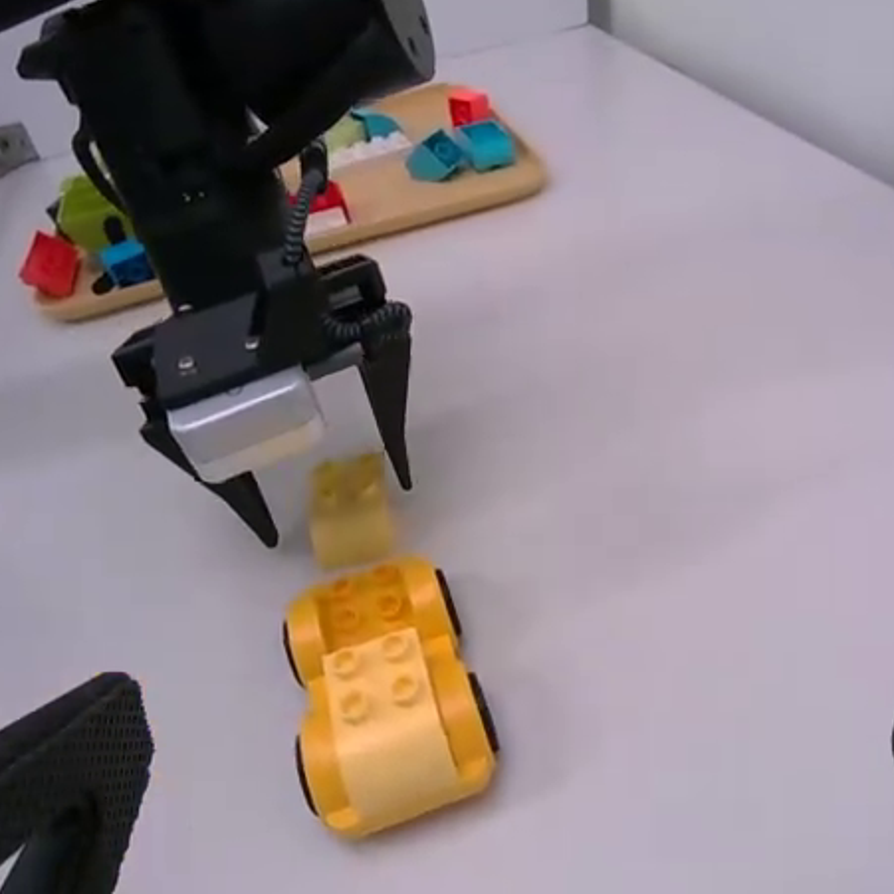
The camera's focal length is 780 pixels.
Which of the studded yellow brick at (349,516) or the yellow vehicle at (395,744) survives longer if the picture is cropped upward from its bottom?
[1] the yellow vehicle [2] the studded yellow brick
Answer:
[2]
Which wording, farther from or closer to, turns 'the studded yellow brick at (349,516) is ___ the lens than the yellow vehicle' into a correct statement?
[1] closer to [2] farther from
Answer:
[2]
